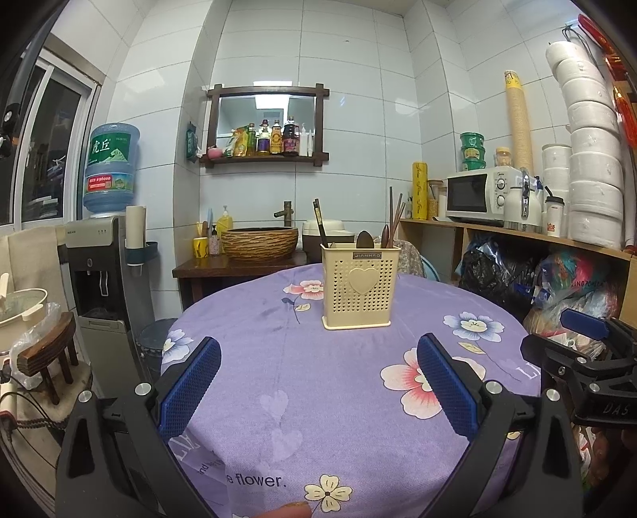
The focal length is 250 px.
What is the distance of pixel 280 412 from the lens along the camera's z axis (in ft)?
0.79

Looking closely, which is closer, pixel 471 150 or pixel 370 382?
pixel 370 382

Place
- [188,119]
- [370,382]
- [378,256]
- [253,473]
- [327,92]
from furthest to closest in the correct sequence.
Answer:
1. [327,92]
2. [188,119]
3. [378,256]
4. [370,382]
5. [253,473]

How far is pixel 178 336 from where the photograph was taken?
37.9 cm

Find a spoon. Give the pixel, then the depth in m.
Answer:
(364,240), 0.426 m

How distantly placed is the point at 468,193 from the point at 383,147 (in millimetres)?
690

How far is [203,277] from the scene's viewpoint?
1004 millimetres

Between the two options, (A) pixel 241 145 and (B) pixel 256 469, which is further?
(A) pixel 241 145

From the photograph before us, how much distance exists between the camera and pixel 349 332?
0.44 meters

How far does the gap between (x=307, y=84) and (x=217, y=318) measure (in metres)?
1.53

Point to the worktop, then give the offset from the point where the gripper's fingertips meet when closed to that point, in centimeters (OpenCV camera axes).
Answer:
(343, 399), offset (2.9, 12.5, 13.4)

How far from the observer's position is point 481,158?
38.90 inches

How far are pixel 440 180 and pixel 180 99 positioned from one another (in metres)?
1.48

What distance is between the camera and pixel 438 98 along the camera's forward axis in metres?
1.18

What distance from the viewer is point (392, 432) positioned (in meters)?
0.21

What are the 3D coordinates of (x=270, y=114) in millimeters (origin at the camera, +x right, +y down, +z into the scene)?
(-304, -943, 1281)

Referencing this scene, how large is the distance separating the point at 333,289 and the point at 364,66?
1734mm

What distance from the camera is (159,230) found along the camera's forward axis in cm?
93.6

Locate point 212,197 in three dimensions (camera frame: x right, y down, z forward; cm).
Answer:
(-63.6, -41.8, 132.3)
